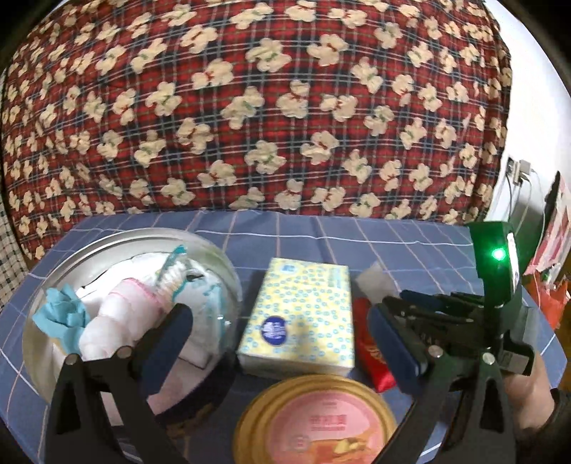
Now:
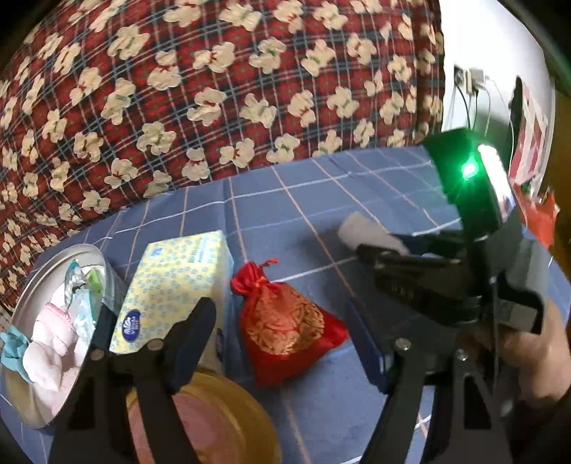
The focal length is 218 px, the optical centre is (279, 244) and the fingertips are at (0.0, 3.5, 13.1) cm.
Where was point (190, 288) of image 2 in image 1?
[337, 308]
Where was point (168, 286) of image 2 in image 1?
[314, 301]
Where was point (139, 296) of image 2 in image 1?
[279, 305]
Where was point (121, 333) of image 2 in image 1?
[261, 336]
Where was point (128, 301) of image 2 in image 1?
[265, 306]
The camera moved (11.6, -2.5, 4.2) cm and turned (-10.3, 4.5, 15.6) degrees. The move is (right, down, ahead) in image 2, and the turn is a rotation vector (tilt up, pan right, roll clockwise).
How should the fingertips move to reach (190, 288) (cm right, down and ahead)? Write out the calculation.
In image 1: (337, 308)
Lens distortion: too large to triangulate
Depth ≈ 15.7 cm
Right of the camera ≈ -6.9 cm
Down from the camera ≈ 3.4 cm
Offset = (right, down, depth) - fingertips = (-6.9, 3.4, 15.7) - (0.0, 3.5, 13.1) = (-6.9, -0.1, 2.6) cm
Between the fingers? no
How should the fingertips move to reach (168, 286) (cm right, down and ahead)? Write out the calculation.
In image 1: (314, 301)
Lens distortion: too large to triangulate
Depth ≈ 16.0 cm
Right of the camera ≈ -9.1 cm
Down from the camera ≈ 3.4 cm
Offset = (right, down, depth) - fingertips = (-9.1, 3.4, 16.0) - (0.0, 3.5, 13.1) = (-9.1, -0.1, 2.9) cm
Between the fingers? no
